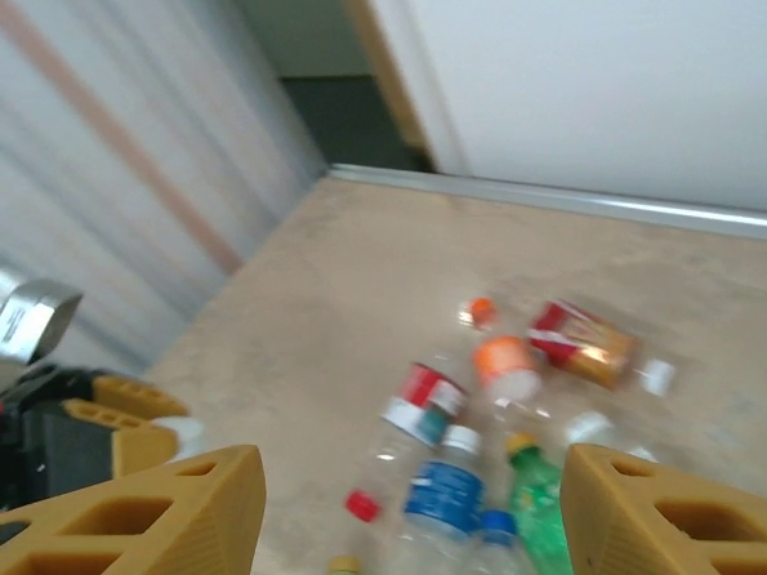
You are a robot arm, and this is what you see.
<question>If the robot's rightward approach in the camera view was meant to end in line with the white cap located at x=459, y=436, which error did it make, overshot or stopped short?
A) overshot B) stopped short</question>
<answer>B) stopped short</answer>
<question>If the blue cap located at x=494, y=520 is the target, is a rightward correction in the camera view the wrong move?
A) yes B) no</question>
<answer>B) no</answer>
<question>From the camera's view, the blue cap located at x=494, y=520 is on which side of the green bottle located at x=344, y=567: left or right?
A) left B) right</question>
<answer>B) right</answer>
